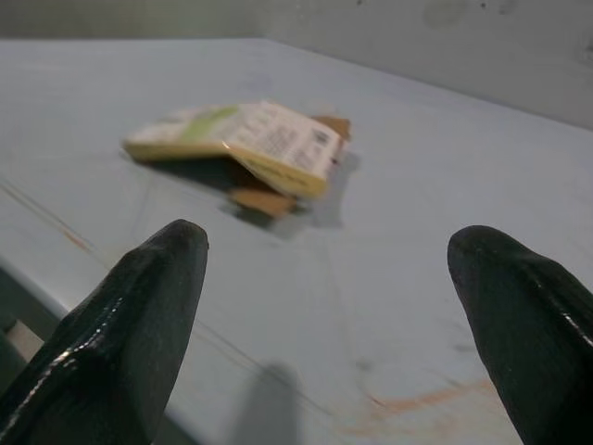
(1) Estimate the distance that separates the surface at (459, 290) and the surface at (303, 209). Give it in centimeters.
Solution: 18.2 cm
(2) Could you figure out which of the surface at (303, 209) and the surface at (550, 411) is farther away?
Solution: the surface at (303, 209)
(3) For the surface at (497, 252) and the surface at (363, 167), which is farther from the camera?
Solution: the surface at (363, 167)
(4) Can you tell me whether the surface at (54, 283) or the surface at (459, 290) is closer to the camera?
Solution: the surface at (459, 290)
(5) What's the as-the-crow-flies distance from the surface at (497, 252) to the surface at (550, 411)? Give it in centimeters.
Solution: 3.1 cm
(6) Please report the distance between the lens and the surface at (306, 133). Give it in centimeters.
Solution: 31.8 cm
